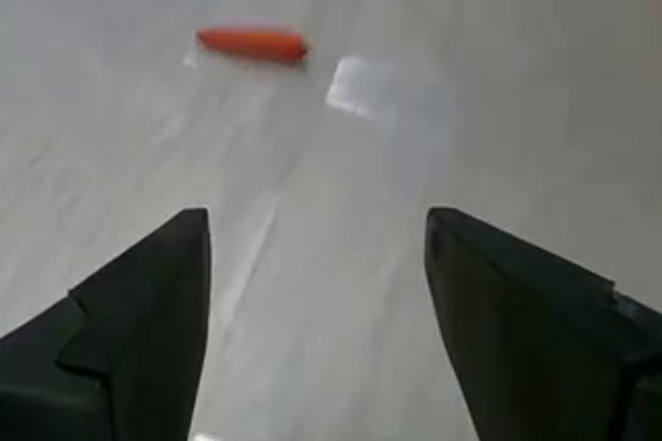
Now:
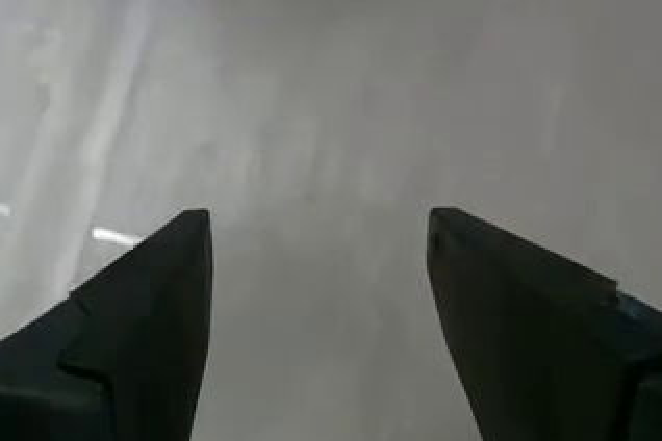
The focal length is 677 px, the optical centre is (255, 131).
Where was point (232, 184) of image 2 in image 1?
[387, 439]
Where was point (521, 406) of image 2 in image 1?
on the gripper
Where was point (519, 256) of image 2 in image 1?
on the gripper
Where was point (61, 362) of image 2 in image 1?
on the gripper
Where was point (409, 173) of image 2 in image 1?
out of view
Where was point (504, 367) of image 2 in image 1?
on the gripper
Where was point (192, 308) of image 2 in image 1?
on the gripper
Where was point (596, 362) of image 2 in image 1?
on the gripper
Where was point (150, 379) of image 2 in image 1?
on the gripper
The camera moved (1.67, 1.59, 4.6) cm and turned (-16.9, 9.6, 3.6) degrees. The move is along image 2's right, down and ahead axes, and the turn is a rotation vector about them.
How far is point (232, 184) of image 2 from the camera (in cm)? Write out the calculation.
Same point in image 1: (387, 439)
Lens distortion: small
Without the rotation = (387, 439) rotated by (16.9, -9.6, -3.6) degrees = (277, 213)
Shift in x = 277 - 232 = 45 px
Pixels from centre = 277 - 255 = 22 px
Depth = (focal length * move right - pixels from centre * move ahead) / shift = (677 * 1.67 - 22 * 4.6) / 45 = (1130.59 - 101.2) / 45 = 1029.39 / 45 = 22.9 cm
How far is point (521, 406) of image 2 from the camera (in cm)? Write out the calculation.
Same point in image 1: it moves with the camera, so can't triangulate
Estimated depth ~ 7.6 cm
